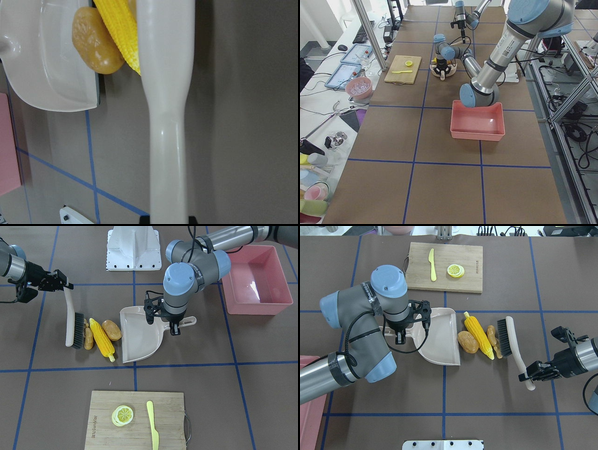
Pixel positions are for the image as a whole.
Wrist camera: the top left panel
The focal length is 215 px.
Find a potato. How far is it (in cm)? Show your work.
Pixel: (95, 41)
Edges: (76, 11), (110, 73)
Span in pixels = sqrt((110 - 76)^2 + (73 - 11)^2) = 71 px
True span ≈ 8.4 cm
Depth = focal length * true span / span in pixels = 215 * 8.4 / 71 = 25.4 cm
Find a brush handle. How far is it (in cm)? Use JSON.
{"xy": [165, 93], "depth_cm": 14.1}
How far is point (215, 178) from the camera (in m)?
0.231
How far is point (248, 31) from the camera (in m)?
0.185
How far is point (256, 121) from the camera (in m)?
0.194
